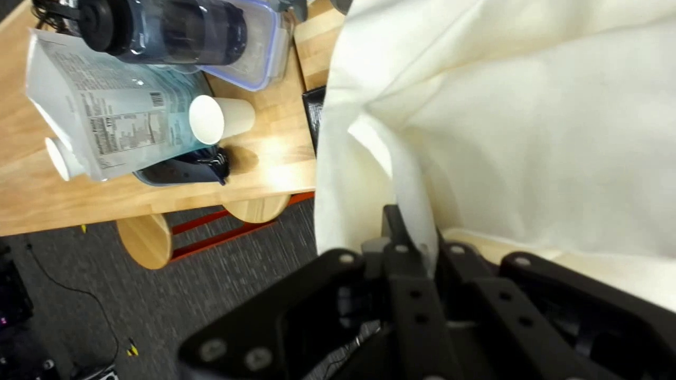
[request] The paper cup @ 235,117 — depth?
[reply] The camera's distance to the paper cup @ 235,117 comes out to 0.67 m.
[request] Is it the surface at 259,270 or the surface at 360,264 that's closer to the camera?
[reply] From the camera's viewpoint, the closer of the surface at 259,270 and the surface at 360,264 is the surface at 360,264.
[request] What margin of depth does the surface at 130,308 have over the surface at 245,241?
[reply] The surface at 130,308 is farther from the camera than the surface at 245,241 by 1.00 m.
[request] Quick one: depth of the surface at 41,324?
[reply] The surface at 41,324 has a depth from the camera of 4.76 m.
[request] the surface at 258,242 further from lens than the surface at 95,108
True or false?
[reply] True
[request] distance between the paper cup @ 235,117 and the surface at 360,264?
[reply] The straight-line distance between the paper cup @ 235,117 and the surface at 360,264 is 0.60 m.
